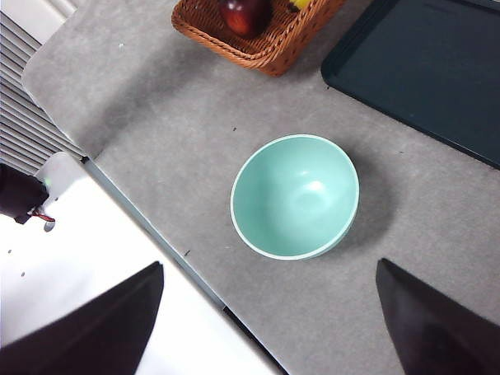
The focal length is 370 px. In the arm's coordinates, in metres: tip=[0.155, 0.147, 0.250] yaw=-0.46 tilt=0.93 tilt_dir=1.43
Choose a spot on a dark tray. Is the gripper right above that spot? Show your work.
Dark tray: pixel (436, 64)
Where the gripper would land: (375, 340)
Gap right in the image ≈ 0.096 m
Gap up in the image ≈ 0.261 m
Image right, in the arm's axes = (cos(yaw), sin(yaw)) = (cos(-0.46), sin(-0.46)) = (0.896, -0.444)
Image up, in the arm's axes = (-sin(yaw), cos(yaw)) = (0.444, 0.896)
Move = gap right × image right + gap up × image up = 0.096 × (0.896, -0.444) + 0.261 × (0.444, 0.896) = (0.202, 0.191) m
New position = tip + move = (0.155, 0.147) + (0.202, 0.191) = (0.357, 0.338) m
Distance to move = √(0.202² + 0.191²) = 0.278 m
Lined up (within 0.02 m)? 0.278 ≥ 0.02, so no
